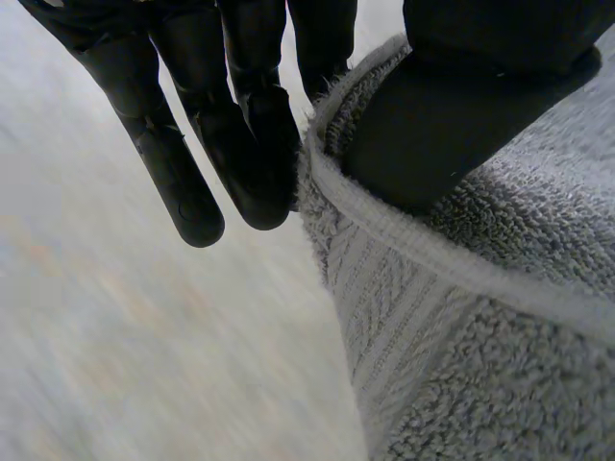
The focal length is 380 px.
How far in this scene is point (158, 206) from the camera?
0.532 metres

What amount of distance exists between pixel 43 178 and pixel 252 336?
357mm

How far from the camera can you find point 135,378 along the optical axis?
491mm

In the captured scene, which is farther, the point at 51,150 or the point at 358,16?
the point at 358,16

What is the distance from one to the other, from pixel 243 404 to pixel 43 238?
34.7 cm

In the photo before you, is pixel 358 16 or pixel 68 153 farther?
pixel 358 16

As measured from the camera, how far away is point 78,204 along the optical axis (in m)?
0.510

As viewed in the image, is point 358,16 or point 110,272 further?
point 358,16

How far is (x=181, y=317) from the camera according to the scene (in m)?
0.515

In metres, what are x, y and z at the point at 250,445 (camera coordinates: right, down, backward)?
(-0.079, 0.287, -0.507)

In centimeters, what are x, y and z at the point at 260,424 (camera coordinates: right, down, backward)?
(-6.5, 26.3, -51.4)

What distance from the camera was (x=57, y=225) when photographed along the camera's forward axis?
1.640ft

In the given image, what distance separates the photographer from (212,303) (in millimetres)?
527

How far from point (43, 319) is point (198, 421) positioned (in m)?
0.239

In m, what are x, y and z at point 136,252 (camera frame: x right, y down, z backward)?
(-0.236, 0.025, -0.516)

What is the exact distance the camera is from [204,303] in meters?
0.525

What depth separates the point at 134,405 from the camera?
0.485 m

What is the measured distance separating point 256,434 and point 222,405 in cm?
6.1

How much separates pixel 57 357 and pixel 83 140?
0.293 m

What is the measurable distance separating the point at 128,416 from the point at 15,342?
0.168m

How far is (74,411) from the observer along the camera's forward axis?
0.470 m
